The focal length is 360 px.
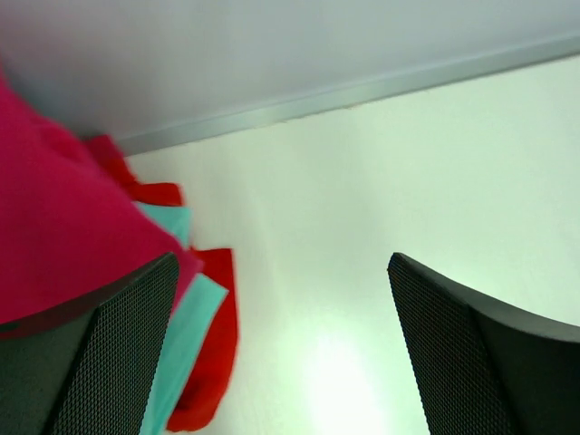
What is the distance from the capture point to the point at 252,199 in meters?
0.36

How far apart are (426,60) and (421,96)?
1.68 inches

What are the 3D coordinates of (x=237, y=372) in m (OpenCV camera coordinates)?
(-0.049, 0.141, 0.327)

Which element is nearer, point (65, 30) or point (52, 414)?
point (52, 414)

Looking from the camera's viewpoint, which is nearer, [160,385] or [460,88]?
[160,385]

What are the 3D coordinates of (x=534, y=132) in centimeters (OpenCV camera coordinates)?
(28.8, -10.3, 41.6)

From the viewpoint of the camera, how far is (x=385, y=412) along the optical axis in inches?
13.10

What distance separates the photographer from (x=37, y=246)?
0.613 ft

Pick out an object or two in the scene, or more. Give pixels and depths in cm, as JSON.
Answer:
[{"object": "crimson", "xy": [63, 236], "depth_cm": 19.2}]

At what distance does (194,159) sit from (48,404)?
31.5cm

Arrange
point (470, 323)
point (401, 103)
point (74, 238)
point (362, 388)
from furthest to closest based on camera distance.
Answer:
point (401, 103)
point (362, 388)
point (74, 238)
point (470, 323)

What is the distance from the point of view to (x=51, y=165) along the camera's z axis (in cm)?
19.6

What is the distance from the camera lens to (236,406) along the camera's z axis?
320 millimetres

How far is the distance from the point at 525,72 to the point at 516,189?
0.514 ft

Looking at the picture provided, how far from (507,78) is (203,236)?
15.92 inches

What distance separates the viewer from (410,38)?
1.169 ft

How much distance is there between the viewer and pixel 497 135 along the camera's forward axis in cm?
41.0

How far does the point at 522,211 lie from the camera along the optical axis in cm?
39.2
